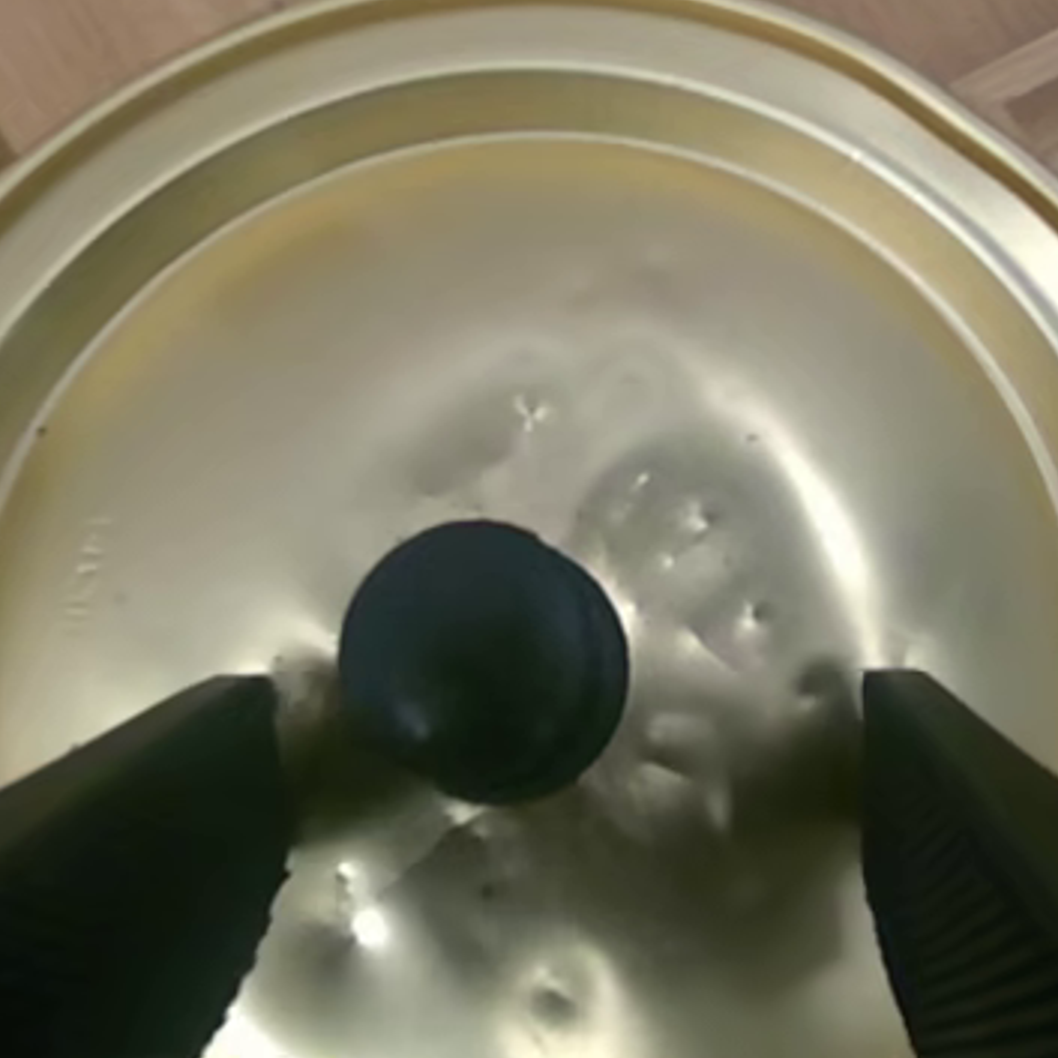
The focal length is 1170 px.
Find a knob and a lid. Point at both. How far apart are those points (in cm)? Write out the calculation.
Knob: at (484, 657), depth ≈ 10.4 cm
Lid: at (615, 286), depth ≈ 14.2 cm
Offset in the image plane ≈ 3.9 cm
Depth offset = 14.2 − 10.4 = 3.8 cm
Total distance = √(offset in the image plane² + depth offset²) = √(3.9² + 3.8²) = 5.4 cm
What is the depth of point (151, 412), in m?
0.140
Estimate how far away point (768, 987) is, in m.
0.123
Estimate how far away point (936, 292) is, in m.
0.144
